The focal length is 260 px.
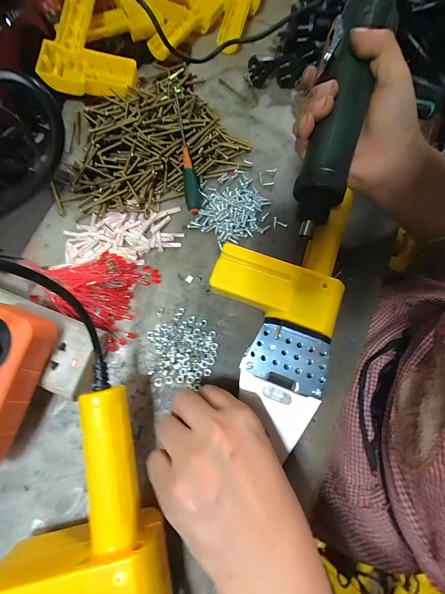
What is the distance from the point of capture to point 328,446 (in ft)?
0.75

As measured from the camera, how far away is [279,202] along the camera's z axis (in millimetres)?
300

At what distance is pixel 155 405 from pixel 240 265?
0.15 meters

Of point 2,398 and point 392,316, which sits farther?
point 392,316

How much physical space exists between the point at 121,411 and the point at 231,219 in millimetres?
213

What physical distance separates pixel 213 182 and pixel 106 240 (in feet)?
0.47

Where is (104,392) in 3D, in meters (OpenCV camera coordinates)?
(-0.085, 0.068, 0.189)

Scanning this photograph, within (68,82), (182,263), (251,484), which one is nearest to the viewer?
(251,484)

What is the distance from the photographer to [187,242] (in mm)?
288

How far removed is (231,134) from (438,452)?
0.37 m

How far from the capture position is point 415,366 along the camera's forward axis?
26.5 cm

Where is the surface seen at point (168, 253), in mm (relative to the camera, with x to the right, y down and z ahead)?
(-60, -49, 285)

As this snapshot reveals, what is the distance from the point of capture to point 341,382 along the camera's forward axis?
24.5 centimetres

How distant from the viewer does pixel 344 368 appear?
0.25 metres

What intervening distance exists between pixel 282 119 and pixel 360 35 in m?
0.16

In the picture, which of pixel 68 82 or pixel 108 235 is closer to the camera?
pixel 108 235

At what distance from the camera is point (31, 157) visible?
320mm

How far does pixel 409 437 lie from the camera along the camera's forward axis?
0.718 feet

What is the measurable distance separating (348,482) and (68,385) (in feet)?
1.06

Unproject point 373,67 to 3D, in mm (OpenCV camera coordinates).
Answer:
(123, -187, 207)

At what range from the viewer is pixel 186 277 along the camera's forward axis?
0.28 m

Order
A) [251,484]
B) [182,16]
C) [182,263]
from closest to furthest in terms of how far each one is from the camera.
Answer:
[251,484] < [182,263] < [182,16]
